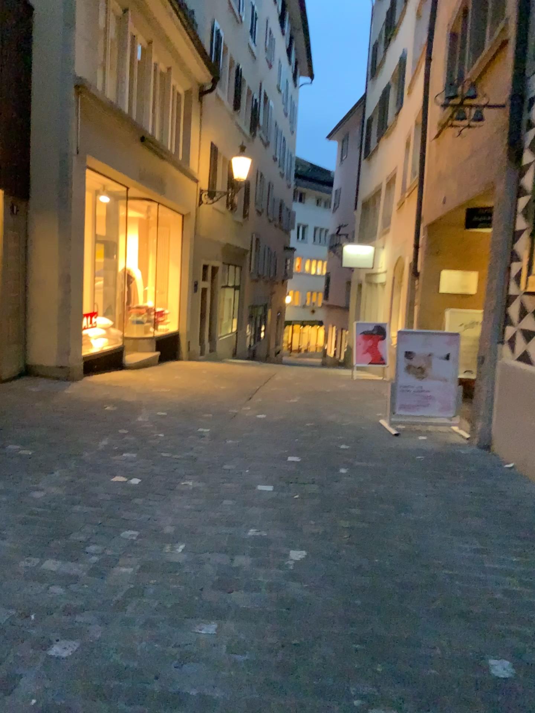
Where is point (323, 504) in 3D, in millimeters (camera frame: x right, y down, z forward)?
(341, 934, 3564)

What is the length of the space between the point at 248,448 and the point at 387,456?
43.6 inches

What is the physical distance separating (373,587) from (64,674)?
4.21 feet

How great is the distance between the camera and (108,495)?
11.5 ft

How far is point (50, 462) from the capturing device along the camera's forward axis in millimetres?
4012

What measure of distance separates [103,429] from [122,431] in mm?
171

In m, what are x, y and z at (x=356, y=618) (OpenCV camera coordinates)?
(0.35, 1.05, 2.31)

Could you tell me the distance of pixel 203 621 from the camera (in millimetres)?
2262

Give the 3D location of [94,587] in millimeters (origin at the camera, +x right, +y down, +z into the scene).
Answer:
(-713, 994, 2467)

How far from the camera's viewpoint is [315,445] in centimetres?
497

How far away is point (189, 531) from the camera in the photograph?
307cm

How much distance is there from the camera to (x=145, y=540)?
9.66 feet

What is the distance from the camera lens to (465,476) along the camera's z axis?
13.9ft

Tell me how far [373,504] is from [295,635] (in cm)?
151

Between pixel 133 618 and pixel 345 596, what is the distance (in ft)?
2.83

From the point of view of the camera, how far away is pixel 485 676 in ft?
6.59

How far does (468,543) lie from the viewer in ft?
10.1

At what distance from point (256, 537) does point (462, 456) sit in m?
2.38
